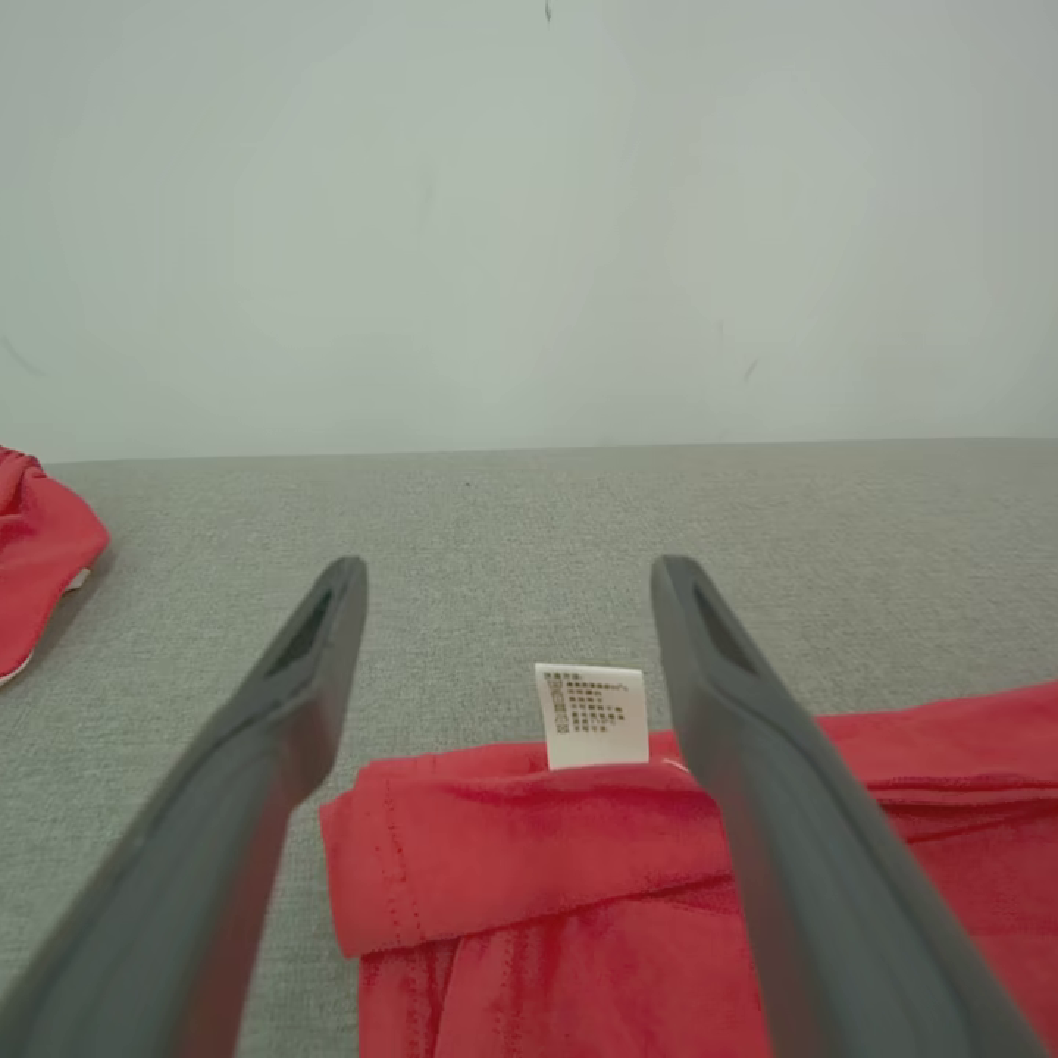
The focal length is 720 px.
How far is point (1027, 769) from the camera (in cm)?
18.7
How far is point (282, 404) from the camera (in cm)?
54.6
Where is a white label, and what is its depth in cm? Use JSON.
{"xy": [592, 713], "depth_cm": 17.4}
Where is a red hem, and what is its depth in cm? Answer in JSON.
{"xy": [470, 867], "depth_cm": 16.5}
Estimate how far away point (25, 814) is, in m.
0.20
